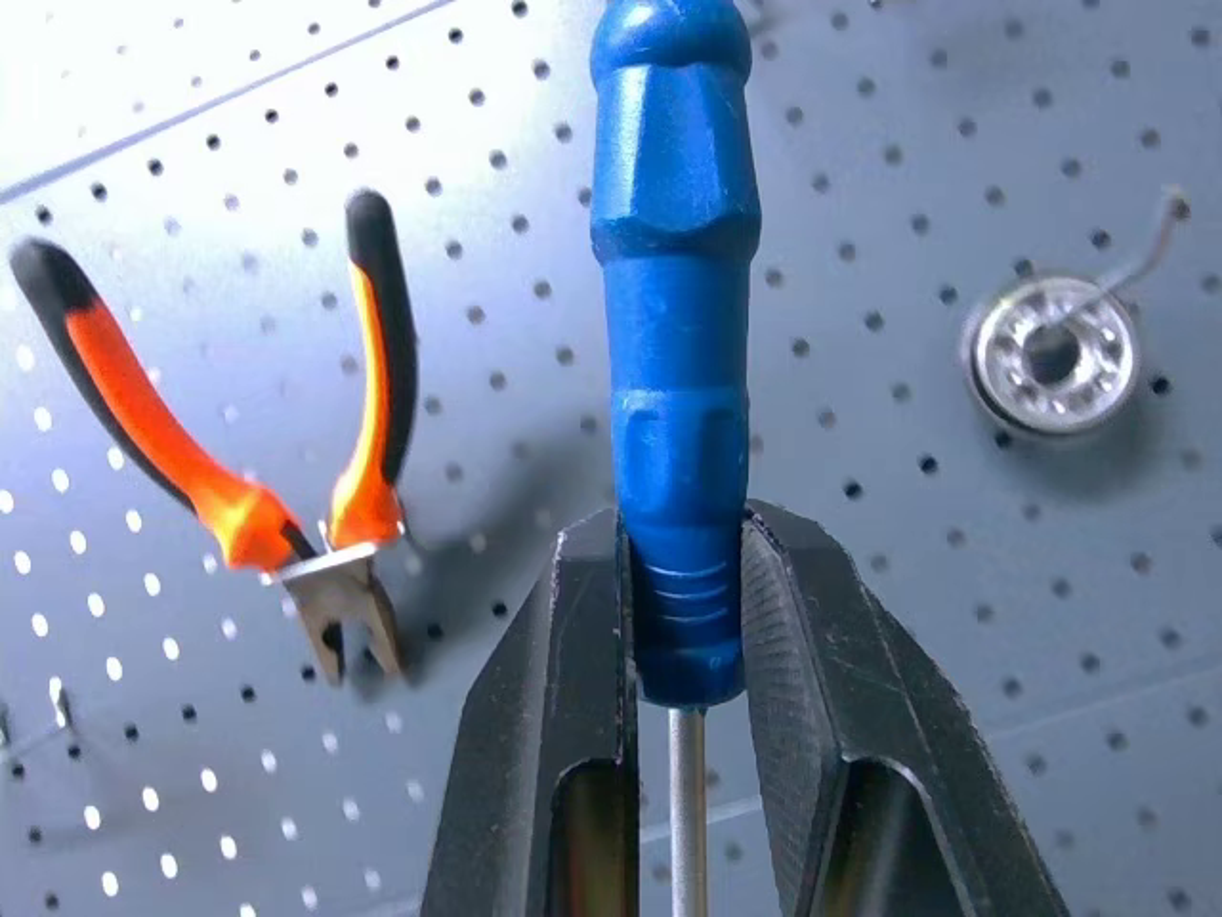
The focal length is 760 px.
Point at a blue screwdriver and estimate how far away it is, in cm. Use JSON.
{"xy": [676, 199], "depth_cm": 8.6}
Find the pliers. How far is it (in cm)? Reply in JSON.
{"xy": [333, 587], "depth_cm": 23.6}
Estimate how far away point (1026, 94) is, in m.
0.248
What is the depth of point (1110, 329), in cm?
23.2
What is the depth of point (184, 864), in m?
0.272
